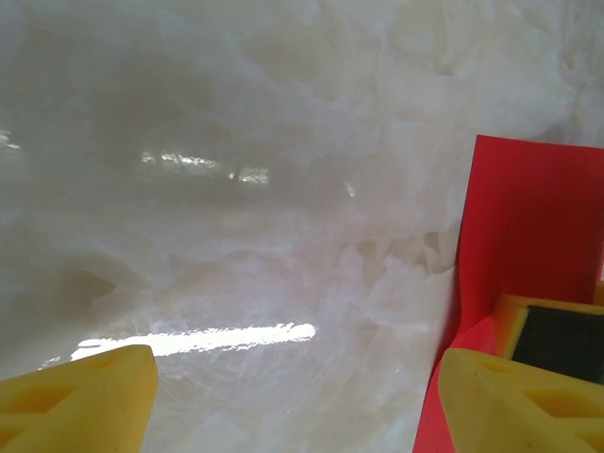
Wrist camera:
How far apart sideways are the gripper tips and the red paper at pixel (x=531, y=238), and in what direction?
right: 12.6 centimetres
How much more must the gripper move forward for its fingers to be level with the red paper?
10.9 centimetres
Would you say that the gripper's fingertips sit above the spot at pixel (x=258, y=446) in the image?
yes
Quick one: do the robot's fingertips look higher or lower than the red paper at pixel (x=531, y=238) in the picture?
lower
